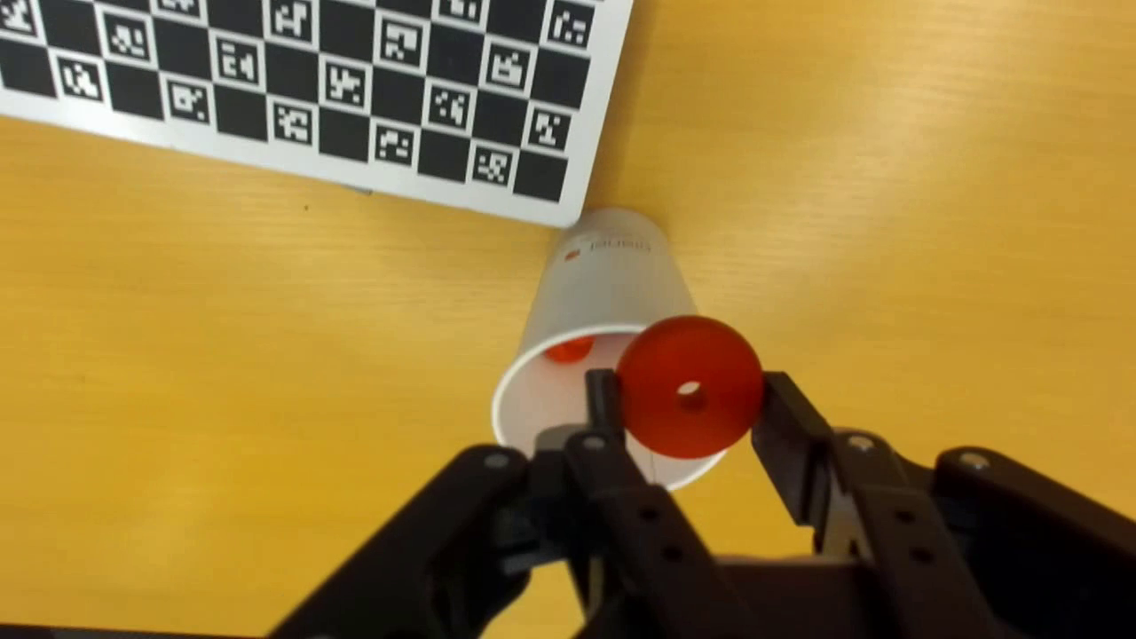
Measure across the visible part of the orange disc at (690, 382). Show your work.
True size ≈ 3.6 cm
Endpoints: (682, 317), (701, 457)
Size in pixels = √((701 − 682)² + (457 − 317)²) = 141 px
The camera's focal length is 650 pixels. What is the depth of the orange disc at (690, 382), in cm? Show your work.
Depth = focal length × true size / size in pixels = 650 × 3.6 / 141 = 16.6 cm
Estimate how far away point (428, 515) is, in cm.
10.3
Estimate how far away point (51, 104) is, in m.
0.256
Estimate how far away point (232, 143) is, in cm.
26.4
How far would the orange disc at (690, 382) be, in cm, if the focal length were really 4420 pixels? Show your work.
Depth = focal length × true size / size in pixels = 4420 × 3.6 / 141 = 112.9 cm
